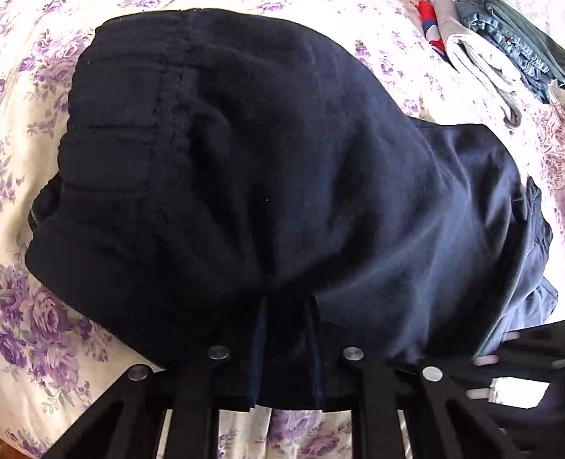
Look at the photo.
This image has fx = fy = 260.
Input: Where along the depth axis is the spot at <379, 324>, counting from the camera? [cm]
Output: About 12.8 centimeters.
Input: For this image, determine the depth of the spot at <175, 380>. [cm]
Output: About 6.4 centimeters.
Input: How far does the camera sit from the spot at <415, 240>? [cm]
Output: About 13.4 centimeters.
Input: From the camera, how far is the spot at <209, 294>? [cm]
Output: About 10.0 centimeters.
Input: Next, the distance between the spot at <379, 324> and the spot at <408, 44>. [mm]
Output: About 328 millimeters.
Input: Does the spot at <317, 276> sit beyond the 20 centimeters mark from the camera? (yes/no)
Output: No.
